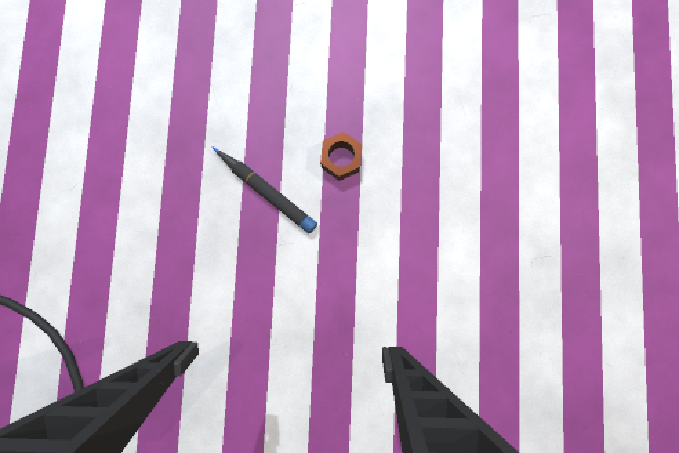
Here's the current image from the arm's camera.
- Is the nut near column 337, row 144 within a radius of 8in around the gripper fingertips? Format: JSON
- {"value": true}
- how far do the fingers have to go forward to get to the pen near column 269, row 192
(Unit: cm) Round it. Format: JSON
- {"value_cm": 11}
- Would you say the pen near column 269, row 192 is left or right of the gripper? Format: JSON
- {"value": "left"}
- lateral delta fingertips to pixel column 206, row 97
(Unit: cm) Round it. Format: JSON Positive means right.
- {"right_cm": -8}
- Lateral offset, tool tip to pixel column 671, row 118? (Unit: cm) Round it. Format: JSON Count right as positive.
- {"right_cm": 24}
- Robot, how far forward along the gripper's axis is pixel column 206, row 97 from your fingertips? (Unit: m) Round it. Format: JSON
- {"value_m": 0.13}
